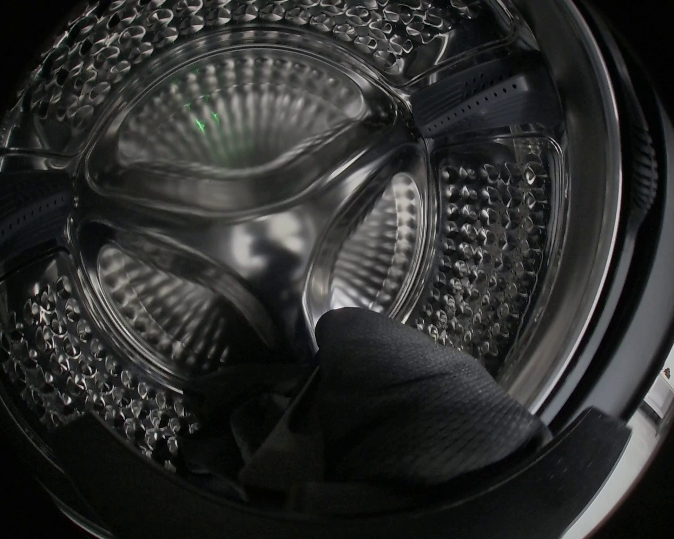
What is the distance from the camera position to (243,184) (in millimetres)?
145

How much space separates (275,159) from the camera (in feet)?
0.489

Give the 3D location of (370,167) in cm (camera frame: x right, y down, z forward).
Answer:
(3.9, -11.4, 18.7)

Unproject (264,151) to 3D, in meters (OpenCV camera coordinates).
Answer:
(-0.067, -0.111, 0.146)

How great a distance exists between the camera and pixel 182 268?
0.475 feet

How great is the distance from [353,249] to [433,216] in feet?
0.500

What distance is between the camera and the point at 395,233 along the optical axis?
0.271m

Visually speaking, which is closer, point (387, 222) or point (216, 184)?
point (216, 184)

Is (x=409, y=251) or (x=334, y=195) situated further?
(x=409, y=251)

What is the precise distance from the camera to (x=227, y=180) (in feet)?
0.460

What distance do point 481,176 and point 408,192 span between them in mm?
109

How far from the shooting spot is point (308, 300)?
0.635 feet

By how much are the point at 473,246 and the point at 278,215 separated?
0.805 ft

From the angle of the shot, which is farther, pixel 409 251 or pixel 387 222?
pixel 409 251

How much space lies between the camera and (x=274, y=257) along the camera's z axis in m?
0.169

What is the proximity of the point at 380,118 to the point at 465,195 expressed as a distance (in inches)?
5.91

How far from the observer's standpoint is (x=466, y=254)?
22.2 cm

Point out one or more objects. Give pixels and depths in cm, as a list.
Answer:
- dimpled steel drum [491, 211]: 17.6 cm
